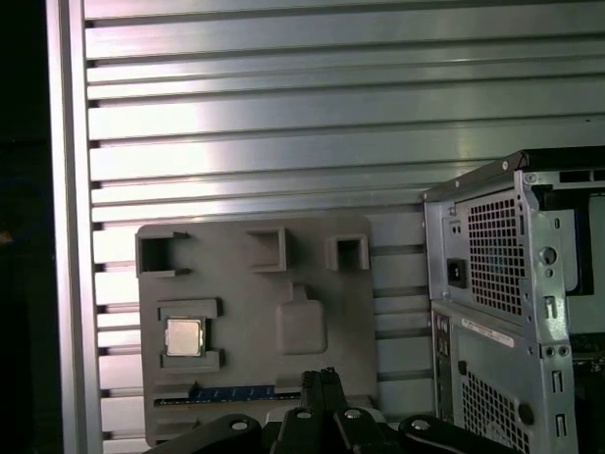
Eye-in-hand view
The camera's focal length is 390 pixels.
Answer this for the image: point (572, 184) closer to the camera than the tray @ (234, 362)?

Yes

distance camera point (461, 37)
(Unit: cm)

38.6 cm

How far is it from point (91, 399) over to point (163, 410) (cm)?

7.2 cm

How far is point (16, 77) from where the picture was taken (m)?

1.235 m

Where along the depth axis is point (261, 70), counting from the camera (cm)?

38.1 cm

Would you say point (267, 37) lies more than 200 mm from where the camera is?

Yes

